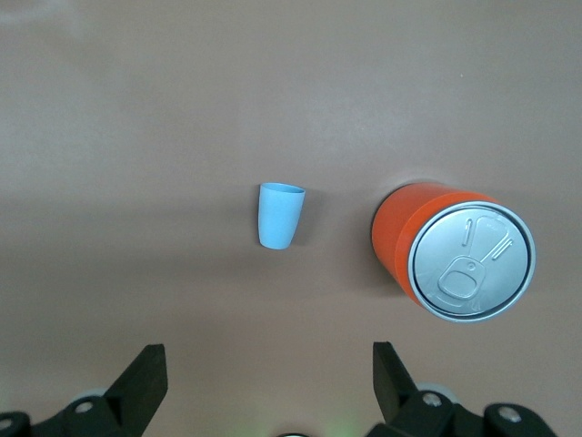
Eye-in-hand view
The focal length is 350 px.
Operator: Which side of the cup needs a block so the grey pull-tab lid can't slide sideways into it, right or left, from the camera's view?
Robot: Right
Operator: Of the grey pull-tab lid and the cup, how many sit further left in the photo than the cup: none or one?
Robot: None
